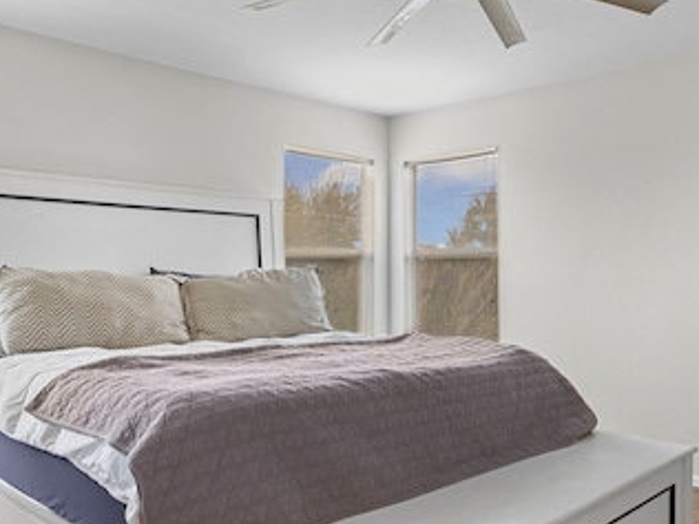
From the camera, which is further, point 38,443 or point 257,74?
point 257,74

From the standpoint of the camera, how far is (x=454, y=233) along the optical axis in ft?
16.2

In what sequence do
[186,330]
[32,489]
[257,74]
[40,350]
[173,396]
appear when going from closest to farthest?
[173,396]
[32,489]
[40,350]
[186,330]
[257,74]

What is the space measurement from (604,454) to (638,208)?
187 cm

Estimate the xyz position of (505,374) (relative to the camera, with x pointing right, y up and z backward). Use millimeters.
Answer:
(563, -406, -2478)

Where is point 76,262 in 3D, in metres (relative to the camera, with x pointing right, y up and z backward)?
(-1.34, 0.00, -3.57)

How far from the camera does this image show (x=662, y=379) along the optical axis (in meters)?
3.76

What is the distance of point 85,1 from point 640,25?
2.52m

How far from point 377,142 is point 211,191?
4.99ft

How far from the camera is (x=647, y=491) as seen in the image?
2.31 m

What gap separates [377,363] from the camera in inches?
94.9

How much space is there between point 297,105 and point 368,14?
162 cm

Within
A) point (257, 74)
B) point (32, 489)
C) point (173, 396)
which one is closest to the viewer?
point (173, 396)

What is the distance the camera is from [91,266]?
11.8 ft

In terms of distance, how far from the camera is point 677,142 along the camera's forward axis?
372cm

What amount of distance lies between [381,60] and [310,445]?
8.59 feet

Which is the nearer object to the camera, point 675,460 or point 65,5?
point 675,460

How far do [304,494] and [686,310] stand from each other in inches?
107

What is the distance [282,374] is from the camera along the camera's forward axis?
2.14 m

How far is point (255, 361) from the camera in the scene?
2560 mm

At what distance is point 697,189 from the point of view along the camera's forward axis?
3638 millimetres

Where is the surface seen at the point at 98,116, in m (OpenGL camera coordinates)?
(-1.32, 0.77, -3.82)

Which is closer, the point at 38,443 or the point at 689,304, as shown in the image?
the point at 38,443
